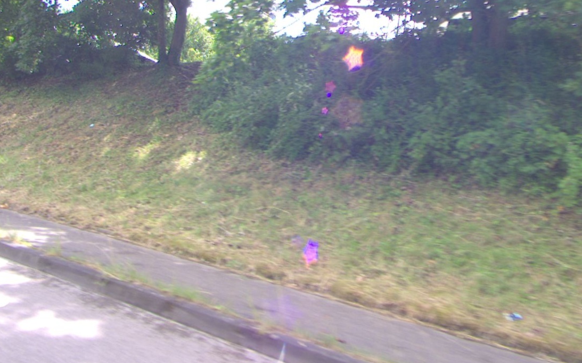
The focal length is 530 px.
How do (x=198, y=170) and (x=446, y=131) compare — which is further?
(x=198, y=170)

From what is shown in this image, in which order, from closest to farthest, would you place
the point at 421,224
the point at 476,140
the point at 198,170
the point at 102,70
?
1. the point at 421,224
2. the point at 476,140
3. the point at 198,170
4. the point at 102,70

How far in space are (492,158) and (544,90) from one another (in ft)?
8.63

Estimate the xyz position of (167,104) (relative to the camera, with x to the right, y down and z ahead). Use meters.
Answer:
(-3.32, -2.02, 14.35)

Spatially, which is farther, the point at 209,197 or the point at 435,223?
the point at 209,197

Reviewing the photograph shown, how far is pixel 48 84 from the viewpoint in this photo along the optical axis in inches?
743

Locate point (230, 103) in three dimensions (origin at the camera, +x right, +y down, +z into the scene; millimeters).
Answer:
(-1378, -1726, 12047)

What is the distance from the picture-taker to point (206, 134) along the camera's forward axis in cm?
1197

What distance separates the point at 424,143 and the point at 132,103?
950 cm

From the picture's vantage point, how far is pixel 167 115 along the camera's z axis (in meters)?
13.8

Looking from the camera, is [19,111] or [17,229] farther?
[19,111]

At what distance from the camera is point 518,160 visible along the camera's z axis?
7.41 m

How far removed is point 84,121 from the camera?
1403 centimetres

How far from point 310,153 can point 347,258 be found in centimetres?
384

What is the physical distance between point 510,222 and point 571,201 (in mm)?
776

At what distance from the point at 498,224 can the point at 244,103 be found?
6.59 meters

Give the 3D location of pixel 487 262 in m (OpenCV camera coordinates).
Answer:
(2.28, 0.90, 6.02)

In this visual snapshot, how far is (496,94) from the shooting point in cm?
973

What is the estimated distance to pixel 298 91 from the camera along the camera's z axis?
10.8 metres

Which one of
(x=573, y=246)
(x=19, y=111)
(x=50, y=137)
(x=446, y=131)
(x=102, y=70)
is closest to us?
(x=573, y=246)

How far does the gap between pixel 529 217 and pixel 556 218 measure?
1.06 ft

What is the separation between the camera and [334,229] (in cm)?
739

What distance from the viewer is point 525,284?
561 cm
